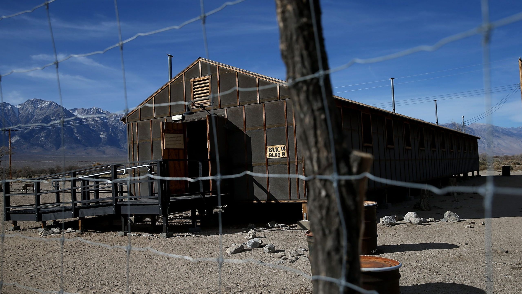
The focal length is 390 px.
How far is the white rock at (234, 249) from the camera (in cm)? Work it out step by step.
Edge pixels: (226, 252), (244, 246)
True size ≈ 35.3 cm
Size in the image = √((244 - 226)² + (252 - 246)²) = 19 px
Depth = focal length · true size / size in the image = 390 · 35.3 / 19 = 724.6 cm
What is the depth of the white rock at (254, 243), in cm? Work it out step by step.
Edge pixels: (246, 244), (262, 241)
True size ≈ 32.7 cm
Size in the image = √((262 - 246)² + (244 - 241)²) = 16 px
Depth = focal length · true size / size in the image = 390 · 32.7 / 16 = 797.1 cm
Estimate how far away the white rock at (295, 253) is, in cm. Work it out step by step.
Edge pixels: (289, 256), (303, 254)
True size ≈ 23.6 cm
Size in the image = √((303 - 289)² + (256 - 254)²) = 14 px
Depth = focal length · true size / size in the image = 390 · 23.6 / 14 = 657.4 cm
